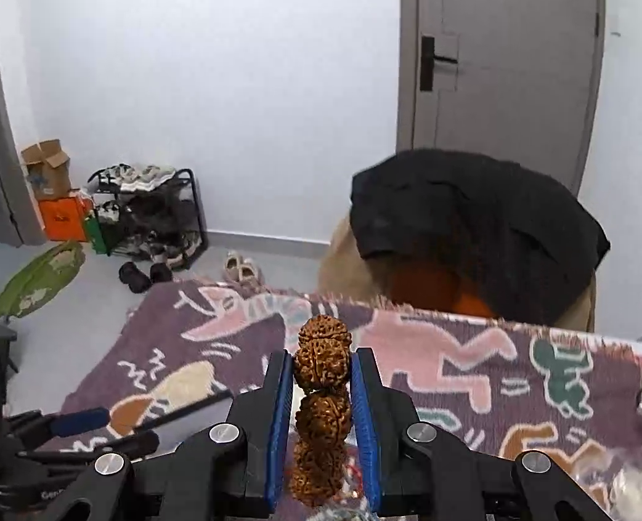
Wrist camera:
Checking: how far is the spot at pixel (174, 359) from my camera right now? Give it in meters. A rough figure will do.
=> 0.5
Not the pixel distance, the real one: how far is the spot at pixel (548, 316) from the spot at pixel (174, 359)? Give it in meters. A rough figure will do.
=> 0.6
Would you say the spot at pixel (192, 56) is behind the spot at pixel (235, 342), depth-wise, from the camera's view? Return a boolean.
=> true
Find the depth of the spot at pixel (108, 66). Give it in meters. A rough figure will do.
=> 1.6
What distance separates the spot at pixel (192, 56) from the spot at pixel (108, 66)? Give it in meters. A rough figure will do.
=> 0.6
